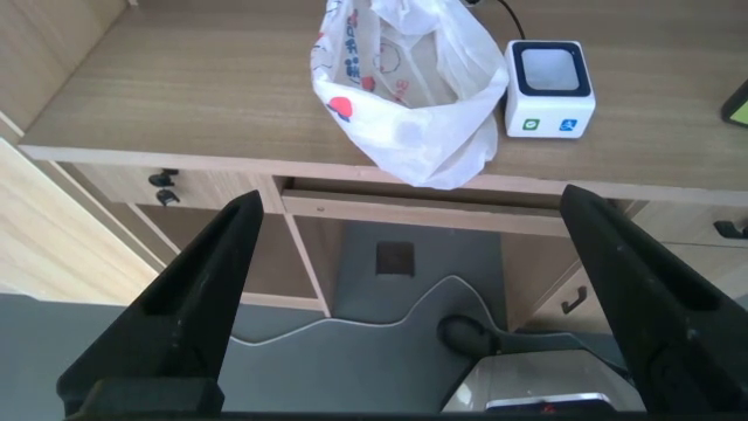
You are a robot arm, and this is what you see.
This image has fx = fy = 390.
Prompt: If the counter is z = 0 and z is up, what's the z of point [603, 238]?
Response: 27.3 centimetres

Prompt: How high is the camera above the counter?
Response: 36.4 centimetres

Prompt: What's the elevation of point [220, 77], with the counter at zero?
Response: 0.0 centimetres

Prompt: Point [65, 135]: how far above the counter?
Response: 0.0 centimetres

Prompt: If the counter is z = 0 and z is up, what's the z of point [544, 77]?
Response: 6.1 centimetres

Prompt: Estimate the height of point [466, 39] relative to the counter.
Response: 3.8 centimetres

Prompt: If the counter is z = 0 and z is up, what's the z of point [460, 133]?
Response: 4.9 centimetres

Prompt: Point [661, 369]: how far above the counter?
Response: 27.6 centimetres

